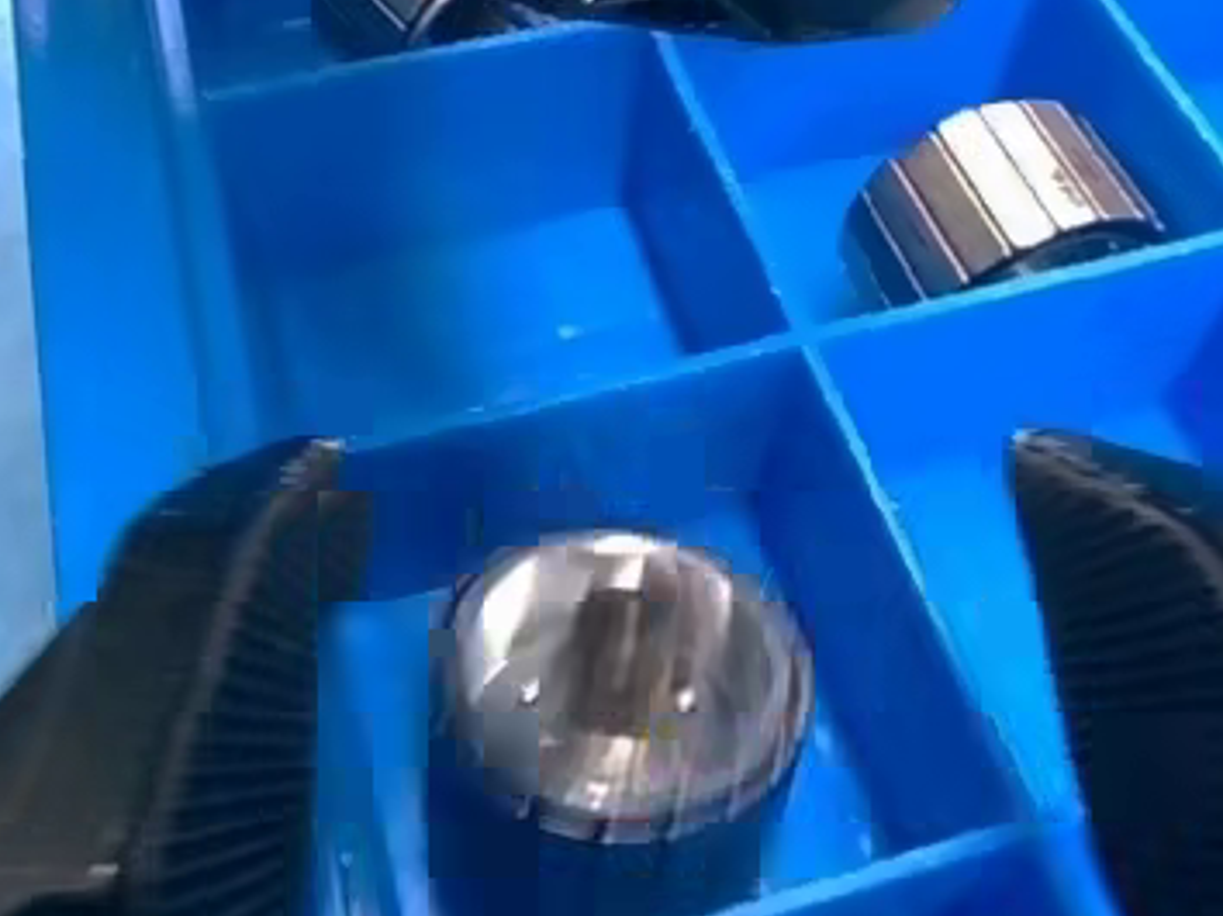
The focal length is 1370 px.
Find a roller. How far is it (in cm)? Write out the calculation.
Pixel: (616, 699)
Endpoints: (433, 744), (799, 744)
Size in pixels = 799 - 433 = 366 px
Actual size ≈ 3.3 cm
Distance from the camera = focal length · actual size / size in pixels = 1370 · 3.3 / 366 = 12.4 cm
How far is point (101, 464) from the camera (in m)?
0.11
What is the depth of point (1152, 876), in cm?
8.1
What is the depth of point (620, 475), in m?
0.15
